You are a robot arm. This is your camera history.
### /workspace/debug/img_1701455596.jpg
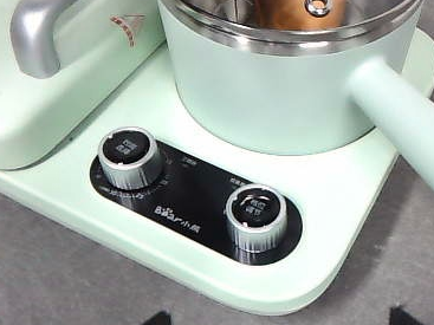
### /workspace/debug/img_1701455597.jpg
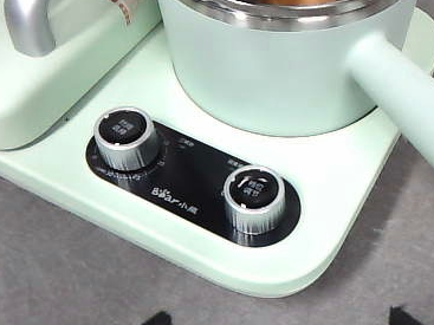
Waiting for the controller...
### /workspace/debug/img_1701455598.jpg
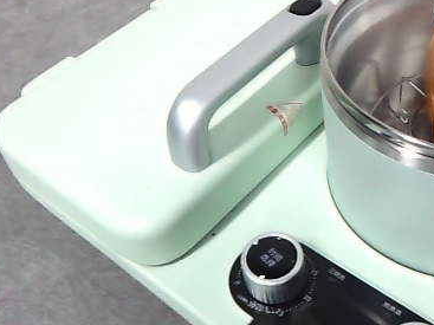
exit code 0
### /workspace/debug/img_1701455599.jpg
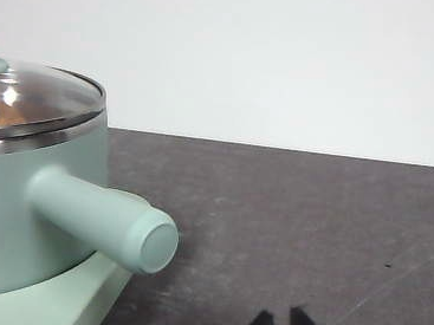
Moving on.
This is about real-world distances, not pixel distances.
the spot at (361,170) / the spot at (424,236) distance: 178 millimeters.
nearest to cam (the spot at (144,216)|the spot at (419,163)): The spot at (144,216).
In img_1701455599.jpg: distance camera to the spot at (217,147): 722 millimeters.
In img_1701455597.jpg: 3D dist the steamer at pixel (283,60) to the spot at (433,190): 158 millimeters.
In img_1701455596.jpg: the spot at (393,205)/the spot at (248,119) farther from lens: The spot at (393,205).
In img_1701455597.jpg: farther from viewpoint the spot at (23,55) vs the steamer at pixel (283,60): The spot at (23,55).
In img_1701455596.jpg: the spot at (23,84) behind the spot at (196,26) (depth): 49 millimeters.
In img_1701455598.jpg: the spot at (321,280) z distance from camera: 275 millimeters.
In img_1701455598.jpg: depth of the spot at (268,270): 264 millimeters.
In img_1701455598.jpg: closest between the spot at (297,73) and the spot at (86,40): The spot at (297,73).
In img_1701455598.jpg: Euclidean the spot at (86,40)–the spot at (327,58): 369 millimeters.
